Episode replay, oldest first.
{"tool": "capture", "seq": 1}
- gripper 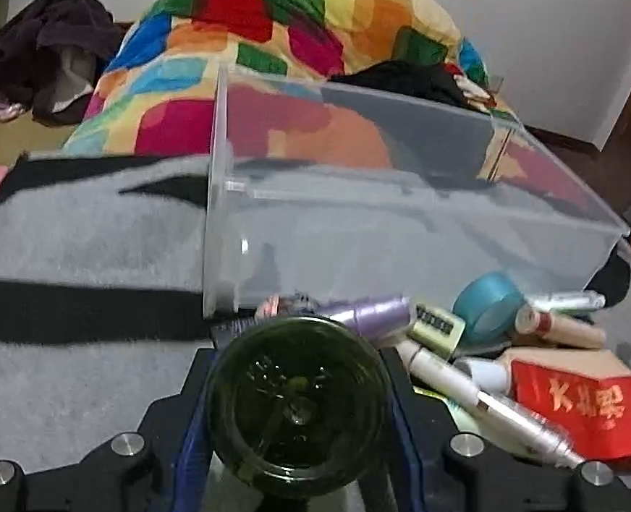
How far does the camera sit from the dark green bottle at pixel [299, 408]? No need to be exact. The depth is 103 millimeters.
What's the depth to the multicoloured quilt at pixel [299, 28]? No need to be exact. Approximately 802 millimeters.
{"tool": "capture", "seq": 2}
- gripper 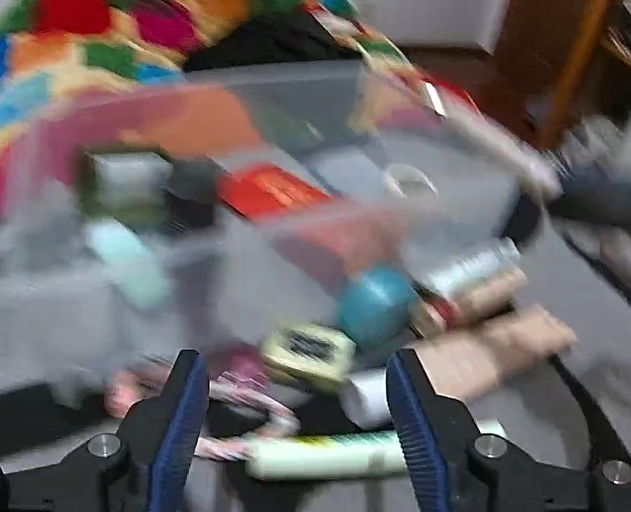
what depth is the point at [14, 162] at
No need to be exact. The camera is 177 millimeters from the point at [14, 162].
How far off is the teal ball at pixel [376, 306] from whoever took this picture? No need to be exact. 192 millimeters from the camera.
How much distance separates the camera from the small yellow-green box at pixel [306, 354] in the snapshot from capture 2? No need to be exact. It's about 190 millimeters away.
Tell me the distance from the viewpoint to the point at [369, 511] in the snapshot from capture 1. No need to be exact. Somewhere near 150 millimeters.
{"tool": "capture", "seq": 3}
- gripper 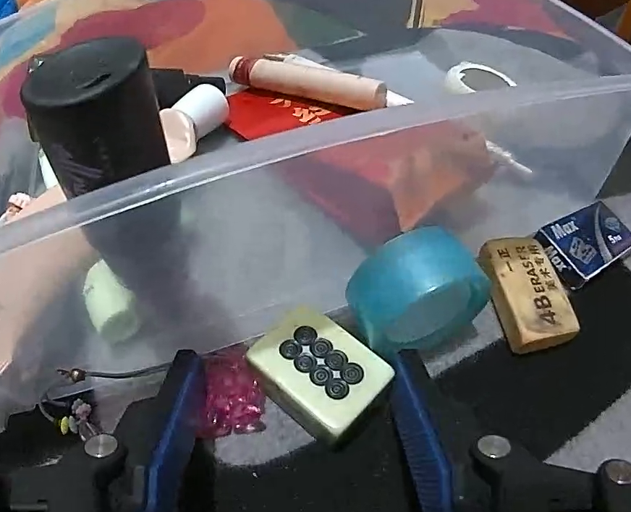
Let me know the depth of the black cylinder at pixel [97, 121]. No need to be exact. Around 67 millimeters.
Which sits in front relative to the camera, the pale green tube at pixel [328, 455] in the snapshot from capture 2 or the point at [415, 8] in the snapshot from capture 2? The pale green tube at pixel [328, 455] in the snapshot from capture 2 is nearer.
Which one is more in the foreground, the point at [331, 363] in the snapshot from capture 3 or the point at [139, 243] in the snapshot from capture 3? The closer one is the point at [139, 243] in the snapshot from capture 3.
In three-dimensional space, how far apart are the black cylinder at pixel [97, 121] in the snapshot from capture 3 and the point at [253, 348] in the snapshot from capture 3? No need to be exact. 71 millimeters
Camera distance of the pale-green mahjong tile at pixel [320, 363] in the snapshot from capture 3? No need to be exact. 113 millimeters.
